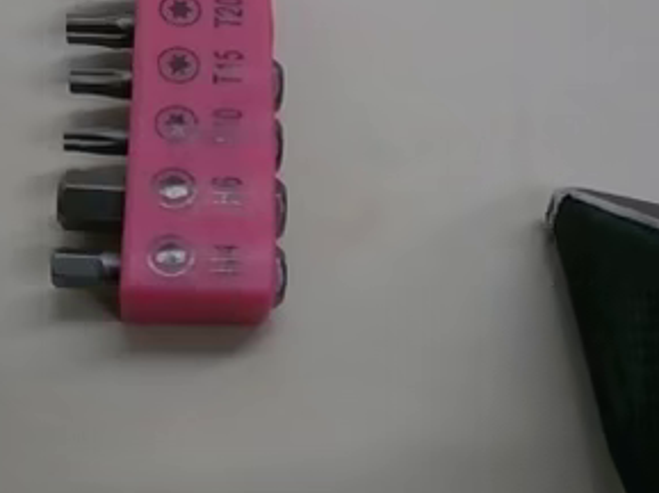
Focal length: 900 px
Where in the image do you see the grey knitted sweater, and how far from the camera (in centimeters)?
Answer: I can't find the grey knitted sweater in this picture.
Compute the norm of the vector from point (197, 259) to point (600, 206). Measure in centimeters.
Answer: Around 4.4 cm.
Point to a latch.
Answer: There isn't a latch in this view.
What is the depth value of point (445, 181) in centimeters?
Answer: Around 11.3 cm.
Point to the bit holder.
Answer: (185, 138)
